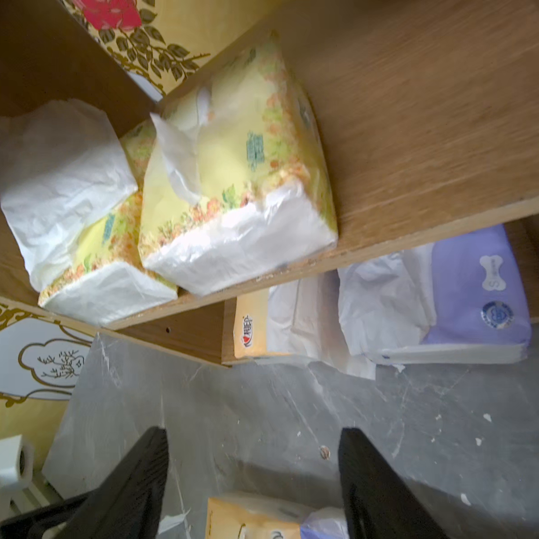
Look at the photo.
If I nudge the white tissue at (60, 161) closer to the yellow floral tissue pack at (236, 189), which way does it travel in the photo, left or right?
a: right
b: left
a: right
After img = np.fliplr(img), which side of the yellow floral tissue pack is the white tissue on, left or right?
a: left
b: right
b: right
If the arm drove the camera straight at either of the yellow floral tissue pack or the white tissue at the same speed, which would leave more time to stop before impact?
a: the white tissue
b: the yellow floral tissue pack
a: the white tissue
